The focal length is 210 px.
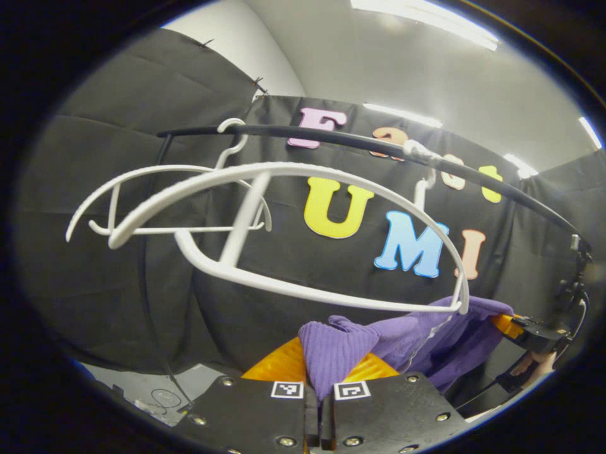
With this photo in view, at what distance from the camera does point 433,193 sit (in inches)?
36.51

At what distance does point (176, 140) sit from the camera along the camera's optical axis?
0.812 metres

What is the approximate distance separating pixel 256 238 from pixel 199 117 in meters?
0.877

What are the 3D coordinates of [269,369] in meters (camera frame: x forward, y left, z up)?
(0.079, 0.019, -0.084)

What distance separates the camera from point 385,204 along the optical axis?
0.987 metres

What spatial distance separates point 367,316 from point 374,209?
0.614 metres

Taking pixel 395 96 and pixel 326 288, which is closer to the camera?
pixel 326 288

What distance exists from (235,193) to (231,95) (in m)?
0.825

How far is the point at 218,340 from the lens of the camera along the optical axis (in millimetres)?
998

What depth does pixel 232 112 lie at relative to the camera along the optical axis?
1107mm

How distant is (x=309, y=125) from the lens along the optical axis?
1.125 metres

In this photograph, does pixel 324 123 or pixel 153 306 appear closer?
pixel 153 306

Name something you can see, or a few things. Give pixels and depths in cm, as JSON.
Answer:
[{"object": "black rail", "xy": [351, 142], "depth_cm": 21.8}]

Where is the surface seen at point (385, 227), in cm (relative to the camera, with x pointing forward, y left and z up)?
(96.1, -41.7, -0.1)

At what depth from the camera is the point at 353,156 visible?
3.459 feet

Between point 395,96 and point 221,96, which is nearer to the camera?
point 221,96

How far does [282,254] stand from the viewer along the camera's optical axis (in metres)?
0.989

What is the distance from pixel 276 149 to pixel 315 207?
1.558 feet
